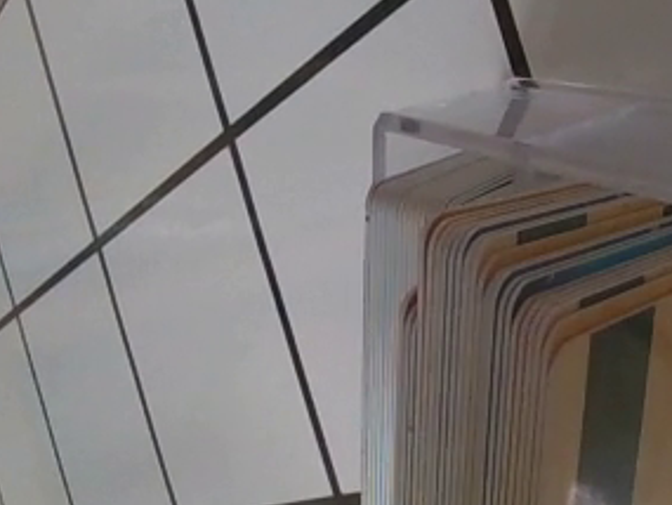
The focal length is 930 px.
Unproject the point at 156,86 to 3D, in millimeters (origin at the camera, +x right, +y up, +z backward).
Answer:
(-50, 47, -279)

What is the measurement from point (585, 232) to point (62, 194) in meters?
0.280

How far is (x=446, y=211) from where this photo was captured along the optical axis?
90mm

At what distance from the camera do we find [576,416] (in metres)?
0.088

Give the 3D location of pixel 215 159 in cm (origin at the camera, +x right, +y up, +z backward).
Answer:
(-3.2, 2.5, -25.9)

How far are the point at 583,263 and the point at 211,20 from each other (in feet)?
0.587

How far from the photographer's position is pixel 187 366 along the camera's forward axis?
29.2 centimetres

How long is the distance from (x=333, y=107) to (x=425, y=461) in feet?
0.444

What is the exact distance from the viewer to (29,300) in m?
0.396

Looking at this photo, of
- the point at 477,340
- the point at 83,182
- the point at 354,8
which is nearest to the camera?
the point at 477,340

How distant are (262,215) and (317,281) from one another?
0.026m

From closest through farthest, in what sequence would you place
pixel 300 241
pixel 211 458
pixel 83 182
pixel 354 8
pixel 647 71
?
pixel 647 71 → pixel 354 8 → pixel 300 241 → pixel 211 458 → pixel 83 182

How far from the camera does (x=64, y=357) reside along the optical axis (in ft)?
1.231

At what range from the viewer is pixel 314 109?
22.0 cm

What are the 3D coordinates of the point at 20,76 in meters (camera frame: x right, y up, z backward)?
(-0.114, 0.063, -0.360)

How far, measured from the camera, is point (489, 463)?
0.086 metres

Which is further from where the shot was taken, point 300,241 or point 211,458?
point 211,458

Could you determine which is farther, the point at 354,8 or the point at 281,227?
the point at 281,227

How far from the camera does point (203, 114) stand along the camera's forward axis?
260mm

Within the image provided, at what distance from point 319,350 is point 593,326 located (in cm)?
14.8

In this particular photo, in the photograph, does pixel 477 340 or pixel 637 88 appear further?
pixel 637 88

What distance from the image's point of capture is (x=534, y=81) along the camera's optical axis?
16.7 centimetres

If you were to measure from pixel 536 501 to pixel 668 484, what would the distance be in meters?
0.032
